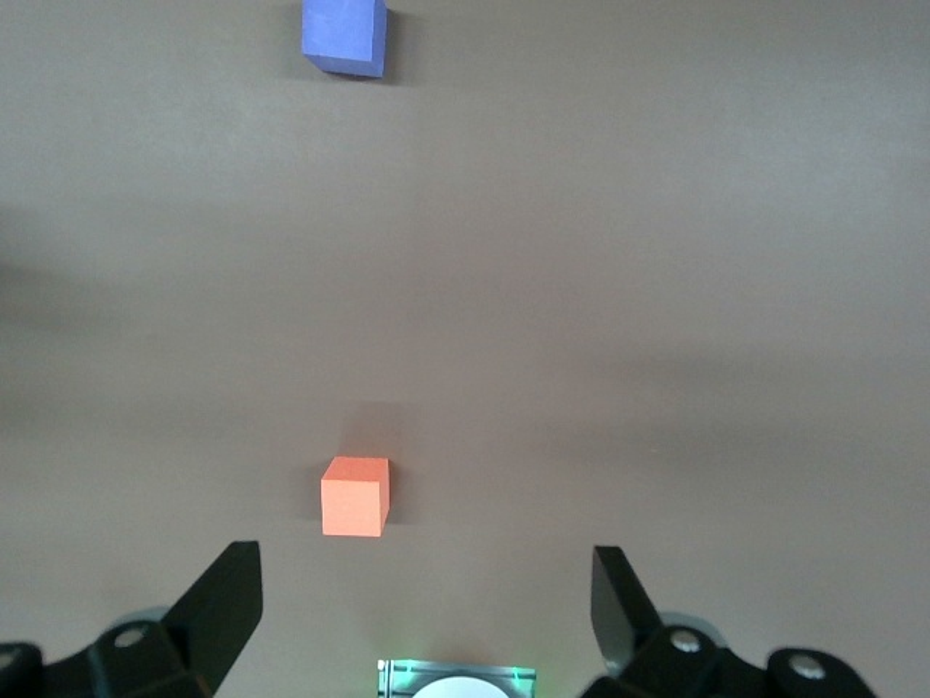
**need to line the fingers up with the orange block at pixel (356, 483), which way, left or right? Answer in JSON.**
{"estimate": "left"}

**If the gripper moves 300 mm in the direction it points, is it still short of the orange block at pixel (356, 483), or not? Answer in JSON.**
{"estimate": true}

